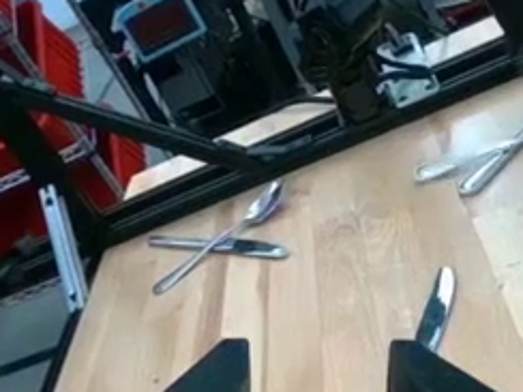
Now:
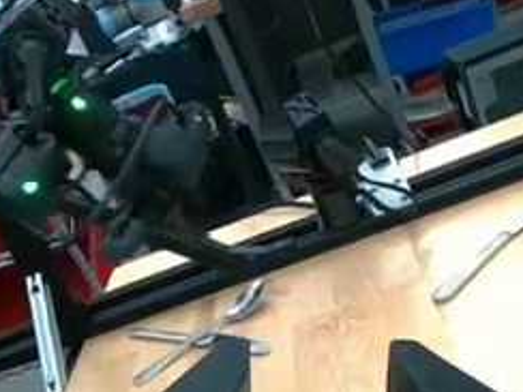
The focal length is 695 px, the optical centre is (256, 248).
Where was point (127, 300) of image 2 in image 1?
[145, 208]
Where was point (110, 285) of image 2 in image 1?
[128, 193]
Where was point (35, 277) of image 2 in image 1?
[48, 189]
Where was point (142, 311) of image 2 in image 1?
[160, 218]
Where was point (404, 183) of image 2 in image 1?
[428, 70]
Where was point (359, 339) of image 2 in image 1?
[380, 238]
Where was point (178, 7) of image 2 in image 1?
out of view
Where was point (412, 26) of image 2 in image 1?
out of view
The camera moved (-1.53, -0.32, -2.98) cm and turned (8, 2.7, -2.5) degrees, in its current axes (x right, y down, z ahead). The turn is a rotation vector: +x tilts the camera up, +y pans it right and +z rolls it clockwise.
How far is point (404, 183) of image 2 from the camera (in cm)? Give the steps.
Same point in image 1: (428, 70)
Lens distortion: small
With the camera's turn undone = (428, 70) rotated by (-8, -2.7, 2.5) degrees = (395, 178)
Shift in x = 395 - 404 = -9 px, too small to triangulate
Depth ≈ 82.8 cm
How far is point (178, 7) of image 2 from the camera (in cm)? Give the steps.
Same point in image 1: out of view, so can't triangulate
Depth ≈ 309.5 cm
